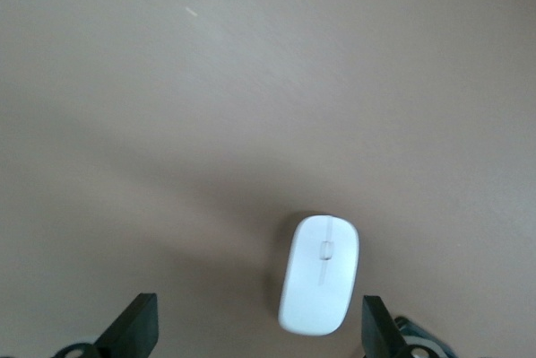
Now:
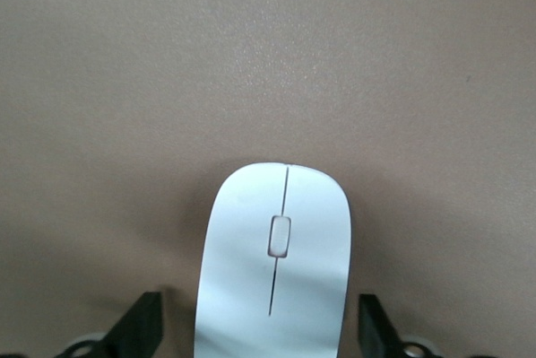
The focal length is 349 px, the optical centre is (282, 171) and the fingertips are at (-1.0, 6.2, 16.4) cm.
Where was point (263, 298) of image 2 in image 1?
[316, 278]
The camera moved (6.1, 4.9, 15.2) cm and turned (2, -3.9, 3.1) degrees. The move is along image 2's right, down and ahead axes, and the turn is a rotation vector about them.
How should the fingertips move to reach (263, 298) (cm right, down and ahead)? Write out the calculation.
In image 1: (316, 278)
Lens distortion: small
With the camera's turn undone = (316, 278) rotated by (-2, 3.9, -3.1) degrees = (347, 290)
Parallax in x = 347 - 263 = 84 px
Pixels from centre = 347 - 282 = 65 px
Depth = (focal length · move right - pixels from centre · move ahead) / parallax = (349 · 6.1 - 65 · 15.2) / 84 = (2128.9 - 988) / 84 = 1140.9 / 84 = 13.6 cm
Right of the camera = (x - centre x) · depth / focal length = (263 - 282) · 13.6 / 349 = -0.7 cm
Down from the camera = (y - centre y) · depth / focal length = (298 - 171) · 13.6 / 349 = 4.9 cm
Offset = (right, down, depth) - fingertips = (-0.7, 4.9, 13.6) - (-1.0, 6.2, 16.4) = (0.3, -1.3, -2.8) cm
Between the fingers? maybe
